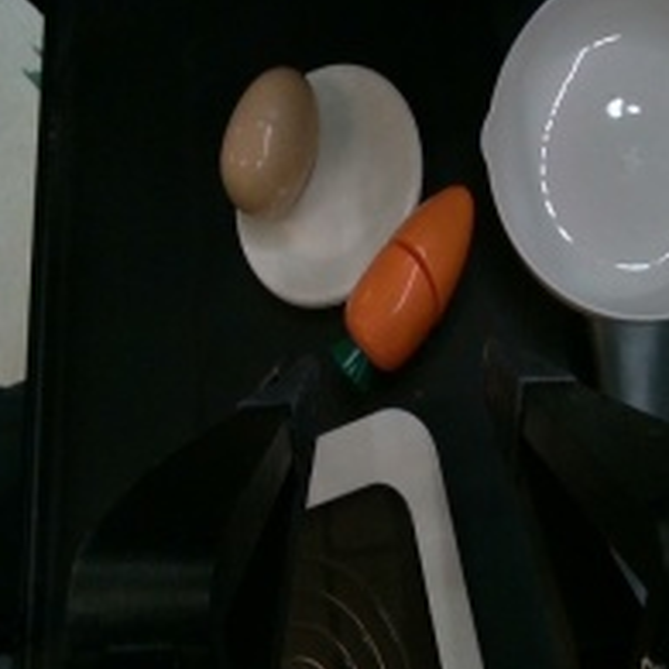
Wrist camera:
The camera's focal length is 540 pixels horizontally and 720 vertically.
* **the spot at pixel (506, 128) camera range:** 10.0 in.
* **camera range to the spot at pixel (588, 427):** 3.7 in.
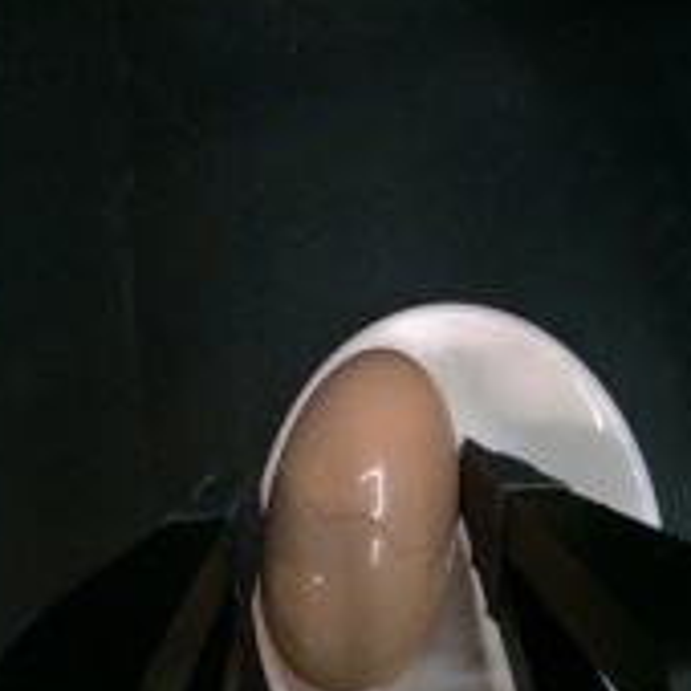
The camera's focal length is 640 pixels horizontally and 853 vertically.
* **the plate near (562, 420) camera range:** 6.6 in.
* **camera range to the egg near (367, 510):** 5.0 in.
